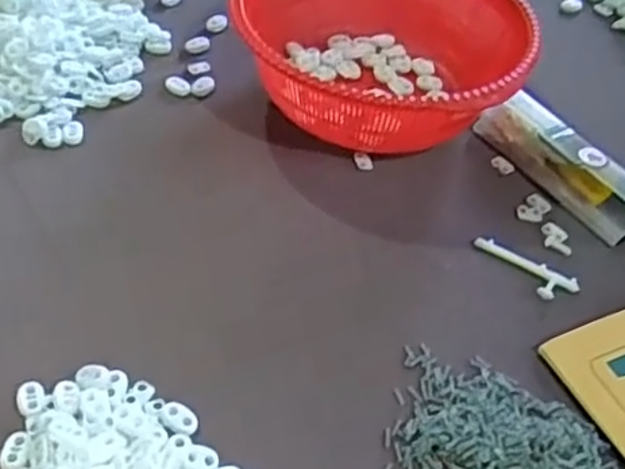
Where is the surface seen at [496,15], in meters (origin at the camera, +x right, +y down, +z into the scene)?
(0.157, -0.187, 0.698)

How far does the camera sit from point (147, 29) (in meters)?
0.729

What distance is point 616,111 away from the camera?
76.4 centimetres

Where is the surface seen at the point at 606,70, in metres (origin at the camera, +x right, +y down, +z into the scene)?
(0.280, -0.155, 0.779)

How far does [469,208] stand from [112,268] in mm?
269

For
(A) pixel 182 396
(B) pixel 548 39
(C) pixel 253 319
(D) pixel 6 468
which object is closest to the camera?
(D) pixel 6 468

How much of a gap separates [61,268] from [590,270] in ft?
1.207

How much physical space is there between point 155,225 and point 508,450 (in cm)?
28.0

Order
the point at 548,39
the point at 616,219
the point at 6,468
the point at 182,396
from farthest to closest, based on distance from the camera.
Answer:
the point at 548,39 → the point at 616,219 → the point at 182,396 → the point at 6,468

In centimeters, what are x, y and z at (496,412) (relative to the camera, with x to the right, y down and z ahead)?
(10.8, 10.5, 47.7)

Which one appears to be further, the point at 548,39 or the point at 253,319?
the point at 548,39

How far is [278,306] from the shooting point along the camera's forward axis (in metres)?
0.537

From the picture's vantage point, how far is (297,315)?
0.530 m

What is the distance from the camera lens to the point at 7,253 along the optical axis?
0.528 meters

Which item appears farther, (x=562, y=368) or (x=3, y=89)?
(x=3, y=89)

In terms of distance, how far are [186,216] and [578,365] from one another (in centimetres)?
28.3

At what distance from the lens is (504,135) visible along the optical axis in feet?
2.178

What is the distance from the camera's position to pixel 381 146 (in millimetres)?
635

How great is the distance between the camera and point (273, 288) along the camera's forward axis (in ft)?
1.797

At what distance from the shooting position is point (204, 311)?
1.729 ft

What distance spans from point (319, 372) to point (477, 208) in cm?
20.1

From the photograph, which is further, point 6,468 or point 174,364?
point 174,364

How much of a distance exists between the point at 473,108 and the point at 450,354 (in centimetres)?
18.4
